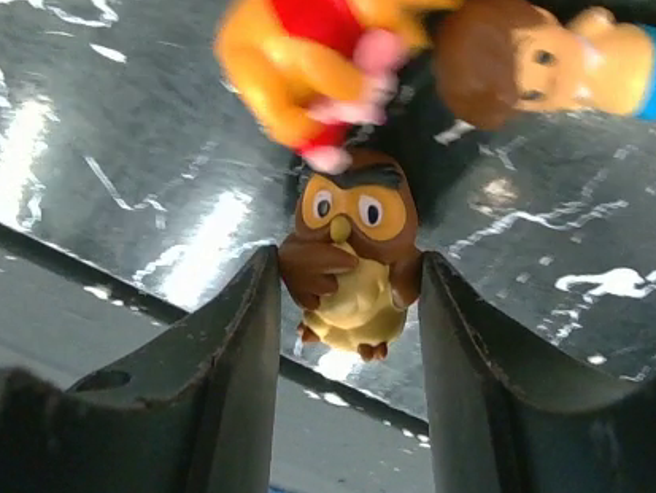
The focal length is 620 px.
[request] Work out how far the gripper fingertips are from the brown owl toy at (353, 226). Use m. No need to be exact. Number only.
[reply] 0.02
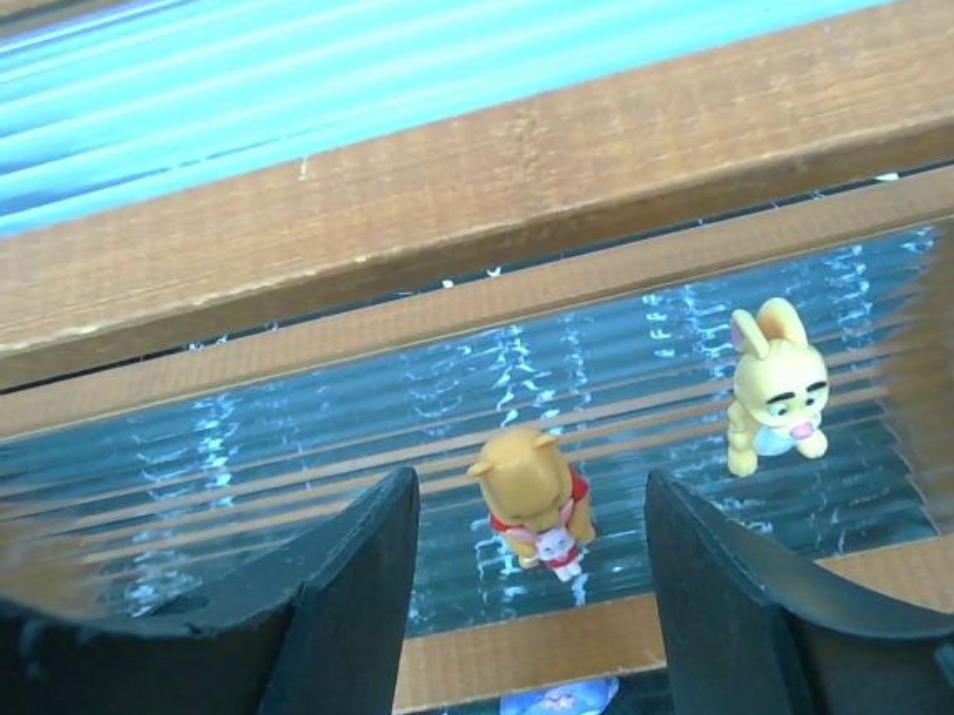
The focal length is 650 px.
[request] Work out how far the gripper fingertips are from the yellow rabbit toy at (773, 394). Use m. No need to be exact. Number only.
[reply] 0.07
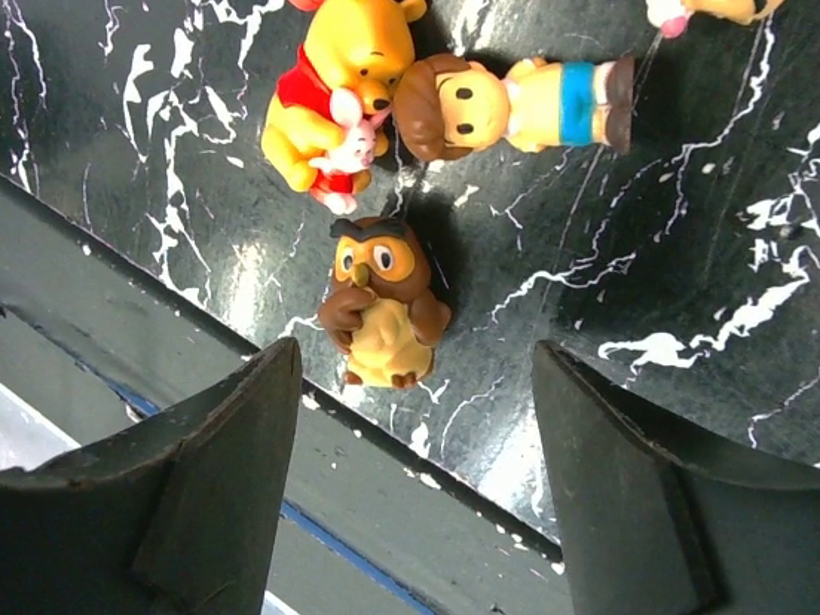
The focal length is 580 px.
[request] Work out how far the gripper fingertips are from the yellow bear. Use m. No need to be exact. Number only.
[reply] 0.07
